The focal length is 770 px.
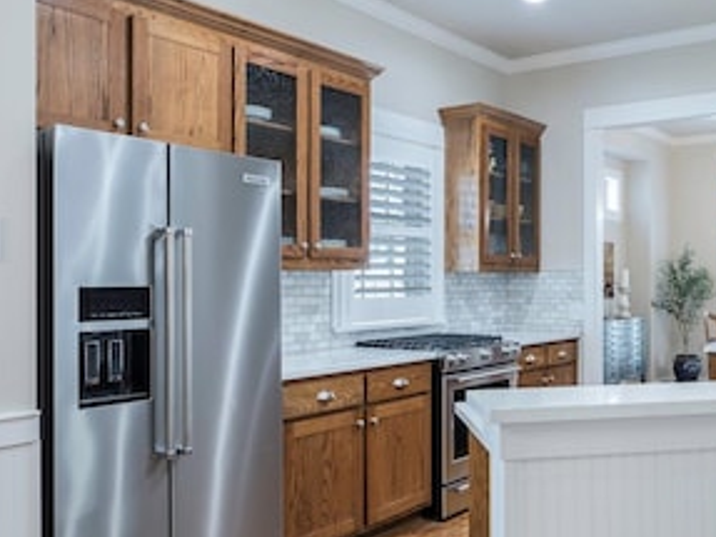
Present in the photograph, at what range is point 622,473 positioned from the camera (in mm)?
1626

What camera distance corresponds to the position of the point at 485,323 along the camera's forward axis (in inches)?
222

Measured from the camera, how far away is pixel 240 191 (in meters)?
3.14

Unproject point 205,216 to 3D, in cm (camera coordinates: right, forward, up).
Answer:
(-53, 301, 19)

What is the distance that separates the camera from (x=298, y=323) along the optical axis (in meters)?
4.36

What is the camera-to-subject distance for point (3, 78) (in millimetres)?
2571

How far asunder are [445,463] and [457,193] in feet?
6.29

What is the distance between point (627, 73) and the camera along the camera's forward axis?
5314mm

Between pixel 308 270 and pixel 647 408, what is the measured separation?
9.34 ft

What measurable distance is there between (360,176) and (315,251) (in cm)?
56

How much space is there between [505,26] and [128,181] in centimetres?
320

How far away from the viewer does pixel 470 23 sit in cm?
511

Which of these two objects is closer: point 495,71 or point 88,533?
point 88,533

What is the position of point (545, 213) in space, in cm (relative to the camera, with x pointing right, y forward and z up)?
(143, 573, 42)

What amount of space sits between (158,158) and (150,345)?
646mm

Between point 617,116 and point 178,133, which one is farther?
point 617,116

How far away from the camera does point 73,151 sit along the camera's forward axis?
267 centimetres

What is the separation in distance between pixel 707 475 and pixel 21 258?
2.09 m

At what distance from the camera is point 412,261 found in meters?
5.09

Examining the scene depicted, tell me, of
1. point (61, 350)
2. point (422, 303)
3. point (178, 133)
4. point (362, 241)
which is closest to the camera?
point (61, 350)

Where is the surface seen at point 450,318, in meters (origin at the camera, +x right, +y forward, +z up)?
(0.66, 5.36, -0.35)

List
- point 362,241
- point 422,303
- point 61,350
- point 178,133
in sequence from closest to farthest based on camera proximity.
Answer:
point 61,350 → point 178,133 → point 362,241 → point 422,303

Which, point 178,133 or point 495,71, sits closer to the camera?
point 178,133
